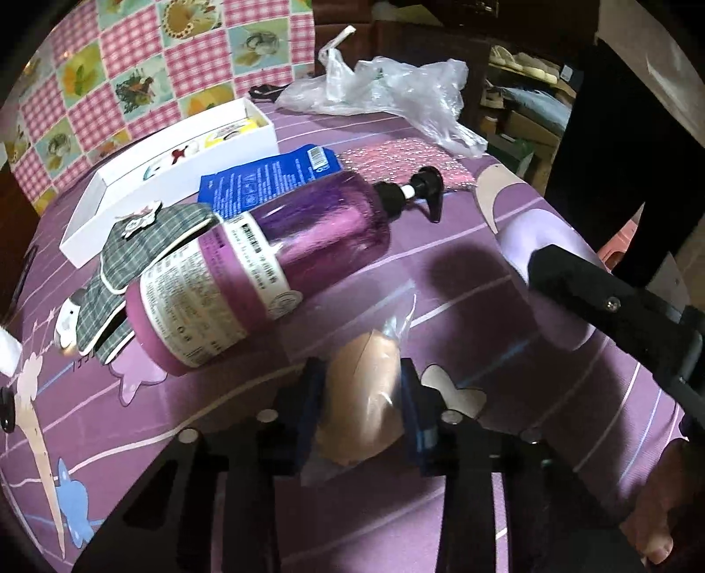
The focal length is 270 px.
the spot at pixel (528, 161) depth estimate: 77.8 centimetres.
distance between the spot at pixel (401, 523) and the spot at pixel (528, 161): 110.9 centimetres.
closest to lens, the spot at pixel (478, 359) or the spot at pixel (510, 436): The spot at pixel (510, 436).
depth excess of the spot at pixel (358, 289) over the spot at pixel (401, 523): 6.6 centimetres.
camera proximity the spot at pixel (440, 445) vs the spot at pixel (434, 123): The spot at pixel (440, 445).
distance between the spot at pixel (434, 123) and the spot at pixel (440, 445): 27.0 centimetres.
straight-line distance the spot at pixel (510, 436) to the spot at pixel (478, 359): 6.8 centimetres.
